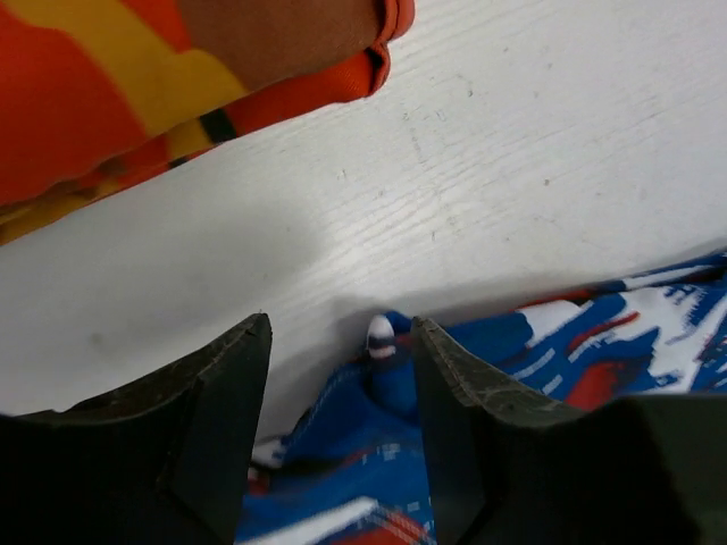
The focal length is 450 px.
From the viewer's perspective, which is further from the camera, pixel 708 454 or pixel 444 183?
pixel 444 183

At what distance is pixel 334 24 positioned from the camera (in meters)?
0.101

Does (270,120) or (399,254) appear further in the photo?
(399,254)

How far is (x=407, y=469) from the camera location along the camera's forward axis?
7.75 inches

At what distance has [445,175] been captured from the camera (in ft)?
0.641

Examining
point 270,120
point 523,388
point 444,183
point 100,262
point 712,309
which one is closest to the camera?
point 523,388

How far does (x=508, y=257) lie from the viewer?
0.222 meters

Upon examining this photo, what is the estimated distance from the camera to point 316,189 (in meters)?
0.177

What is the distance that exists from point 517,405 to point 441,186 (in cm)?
13.7

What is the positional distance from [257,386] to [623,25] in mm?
226

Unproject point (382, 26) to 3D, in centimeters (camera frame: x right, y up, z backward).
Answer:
(0.6, 5.9, -10.5)

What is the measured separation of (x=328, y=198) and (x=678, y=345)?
0.210 metres

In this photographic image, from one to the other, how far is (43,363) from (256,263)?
0.085 metres

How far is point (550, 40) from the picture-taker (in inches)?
7.65

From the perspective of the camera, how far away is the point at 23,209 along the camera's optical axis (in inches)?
5.18

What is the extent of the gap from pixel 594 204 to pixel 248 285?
0.592 ft

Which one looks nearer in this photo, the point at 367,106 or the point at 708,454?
the point at 708,454

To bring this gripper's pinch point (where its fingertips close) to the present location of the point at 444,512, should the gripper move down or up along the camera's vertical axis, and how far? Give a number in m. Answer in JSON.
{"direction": "down", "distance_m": 0.035}

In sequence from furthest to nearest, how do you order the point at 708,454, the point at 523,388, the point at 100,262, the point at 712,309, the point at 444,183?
the point at 712,309, the point at 444,183, the point at 100,262, the point at 523,388, the point at 708,454

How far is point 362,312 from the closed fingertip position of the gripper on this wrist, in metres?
0.054

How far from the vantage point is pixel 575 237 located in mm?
233

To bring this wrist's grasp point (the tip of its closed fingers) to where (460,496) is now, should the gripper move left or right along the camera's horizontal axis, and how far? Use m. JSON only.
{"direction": "right", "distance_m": 0.025}

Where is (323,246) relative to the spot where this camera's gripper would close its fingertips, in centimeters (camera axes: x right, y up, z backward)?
(-0.8, 2.9, -3.6)

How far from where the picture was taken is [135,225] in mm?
158

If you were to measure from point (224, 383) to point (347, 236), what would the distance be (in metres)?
0.099

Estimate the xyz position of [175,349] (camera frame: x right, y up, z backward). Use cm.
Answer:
(-7.2, -2.9, -17.7)

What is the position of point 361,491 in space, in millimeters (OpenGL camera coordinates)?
(3, -93, -194)
